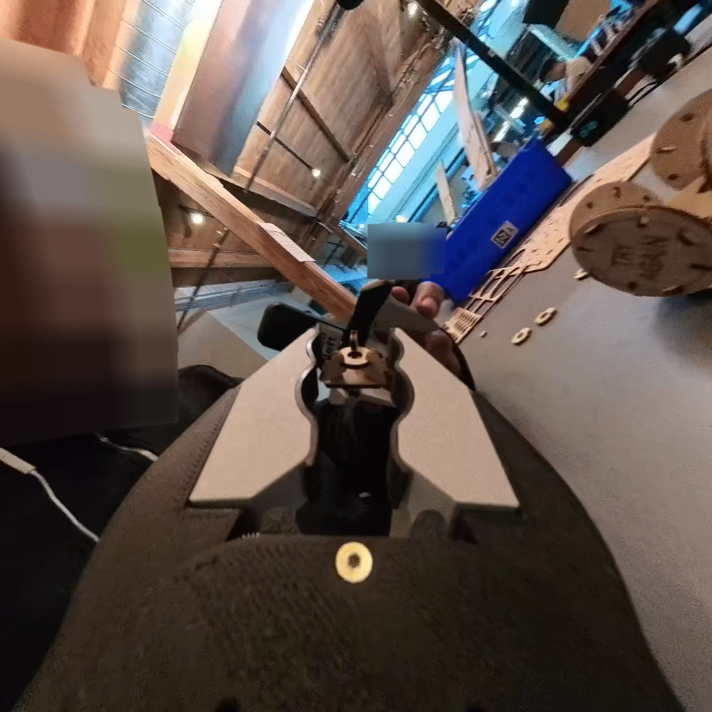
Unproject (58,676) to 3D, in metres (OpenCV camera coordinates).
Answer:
(-0.041, 0.044, 0.041)

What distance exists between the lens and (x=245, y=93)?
85.39 inches

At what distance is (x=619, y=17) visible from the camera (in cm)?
188.7

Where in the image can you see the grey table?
(577,424)

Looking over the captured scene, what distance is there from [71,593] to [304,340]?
22.7 centimetres

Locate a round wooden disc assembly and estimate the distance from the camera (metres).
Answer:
[647, 239], 0.121 metres

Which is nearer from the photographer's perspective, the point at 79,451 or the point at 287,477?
the point at 287,477

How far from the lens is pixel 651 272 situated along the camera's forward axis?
0.132m

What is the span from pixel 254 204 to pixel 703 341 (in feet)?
15.766

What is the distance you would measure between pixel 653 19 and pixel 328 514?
9.600ft

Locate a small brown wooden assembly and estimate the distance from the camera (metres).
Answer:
[352,369], 0.138 metres

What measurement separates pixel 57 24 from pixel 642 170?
2.975 metres

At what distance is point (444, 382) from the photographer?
3.82 inches

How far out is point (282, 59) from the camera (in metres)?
2.154

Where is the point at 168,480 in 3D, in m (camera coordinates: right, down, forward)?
(-0.042, 0.028, 0.067)

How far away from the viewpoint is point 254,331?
4.031 meters

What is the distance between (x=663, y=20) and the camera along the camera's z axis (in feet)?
5.281

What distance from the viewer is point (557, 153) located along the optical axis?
714 millimetres

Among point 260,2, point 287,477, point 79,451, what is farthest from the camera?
point 260,2

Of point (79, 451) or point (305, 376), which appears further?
point (79, 451)

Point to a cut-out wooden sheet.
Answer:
(501, 285)
